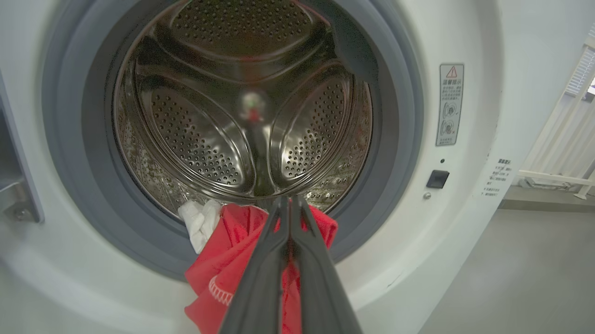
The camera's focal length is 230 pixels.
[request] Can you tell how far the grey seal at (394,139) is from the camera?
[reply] Looks like 236 millimeters.
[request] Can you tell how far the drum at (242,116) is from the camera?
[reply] Looks like 511 millimeters.
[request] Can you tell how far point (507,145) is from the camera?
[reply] Looks like 210 millimeters.
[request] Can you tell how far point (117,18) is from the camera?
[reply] Looks like 144 millimeters.
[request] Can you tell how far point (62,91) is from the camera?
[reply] Looks like 149 millimeters.
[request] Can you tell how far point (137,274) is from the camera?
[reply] Looks like 228 millimeters.
